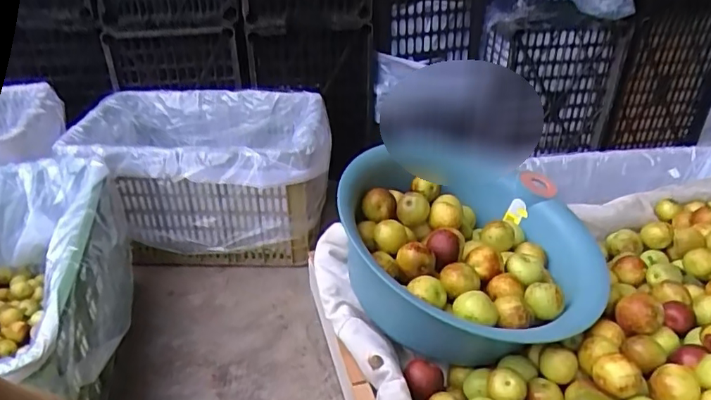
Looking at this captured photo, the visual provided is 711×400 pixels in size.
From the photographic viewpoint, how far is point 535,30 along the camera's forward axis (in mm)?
1280

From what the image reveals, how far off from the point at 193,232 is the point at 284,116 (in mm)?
407

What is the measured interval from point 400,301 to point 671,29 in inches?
52.25

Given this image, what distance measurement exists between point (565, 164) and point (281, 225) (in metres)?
0.63

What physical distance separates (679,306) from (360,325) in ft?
0.97

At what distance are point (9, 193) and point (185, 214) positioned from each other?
0.33 m

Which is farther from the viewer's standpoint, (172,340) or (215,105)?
(215,105)

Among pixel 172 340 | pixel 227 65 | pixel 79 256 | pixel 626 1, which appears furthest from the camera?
pixel 227 65

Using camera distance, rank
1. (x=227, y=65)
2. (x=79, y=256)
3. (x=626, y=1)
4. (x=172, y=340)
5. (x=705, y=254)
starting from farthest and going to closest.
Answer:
(x=227, y=65)
(x=626, y=1)
(x=172, y=340)
(x=79, y=256)
(x=705, y=254)

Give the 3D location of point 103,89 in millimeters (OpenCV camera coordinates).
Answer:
(-662, -290, 1374)

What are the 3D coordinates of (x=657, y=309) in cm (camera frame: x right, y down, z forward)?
(26.3, 9.5, 45.4)

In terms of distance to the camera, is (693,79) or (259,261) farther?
(693,79)

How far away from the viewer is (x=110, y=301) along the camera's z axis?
3.060 feet

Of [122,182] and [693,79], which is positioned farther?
[693,79]

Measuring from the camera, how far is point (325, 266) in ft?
1.81

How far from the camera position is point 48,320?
0.69 metres

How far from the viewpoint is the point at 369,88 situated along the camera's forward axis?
56.88 inches

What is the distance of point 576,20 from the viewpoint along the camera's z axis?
1251 mm

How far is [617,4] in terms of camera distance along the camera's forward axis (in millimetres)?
1176

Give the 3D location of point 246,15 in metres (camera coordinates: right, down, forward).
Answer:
(-0.280, -0.476, 1.346)

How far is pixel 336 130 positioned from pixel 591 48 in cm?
72.9

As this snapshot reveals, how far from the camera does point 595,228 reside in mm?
666

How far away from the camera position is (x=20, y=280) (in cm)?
102.4
